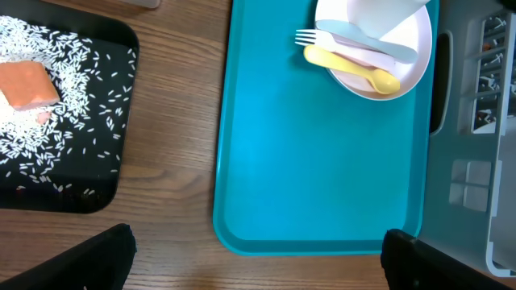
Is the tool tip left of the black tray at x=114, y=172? no
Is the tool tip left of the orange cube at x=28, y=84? no
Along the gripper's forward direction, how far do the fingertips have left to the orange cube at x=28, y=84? 0.170 m
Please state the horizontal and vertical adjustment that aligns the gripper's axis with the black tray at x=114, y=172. left: 0.156 m, down: 0.078 m
